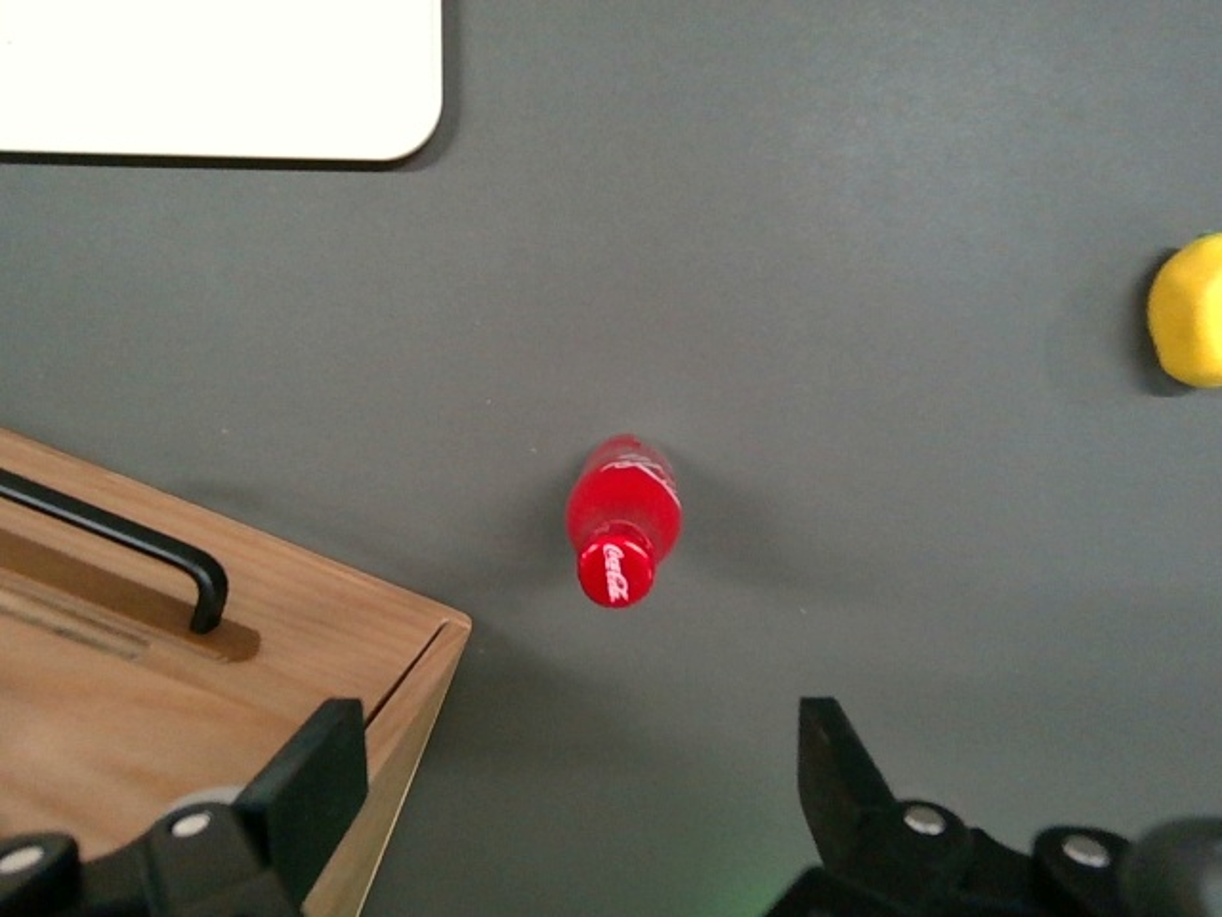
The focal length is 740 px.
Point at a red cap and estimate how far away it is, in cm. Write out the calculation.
Location: (617, 564)
Edge pixels: (616, 524), (616, 606)
Size in the image = 606 - 524 = 82 px
Real size ≈ 2.9 cm
Distance from the camera = focal length * real size / size in the image = 740 * 2.9 / 82 = 26.2 cm
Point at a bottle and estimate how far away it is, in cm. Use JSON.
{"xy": [625, 514], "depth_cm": 29.0}
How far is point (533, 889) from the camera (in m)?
0.48
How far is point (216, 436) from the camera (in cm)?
43.7
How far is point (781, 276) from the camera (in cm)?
41.9
